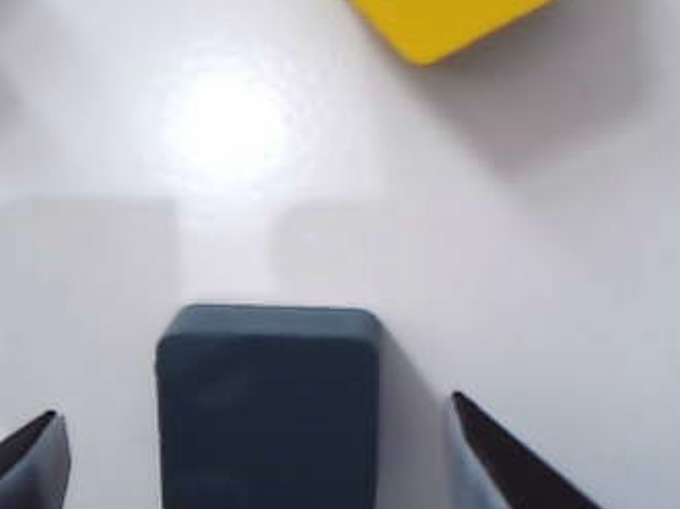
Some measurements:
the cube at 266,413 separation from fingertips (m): 0.004
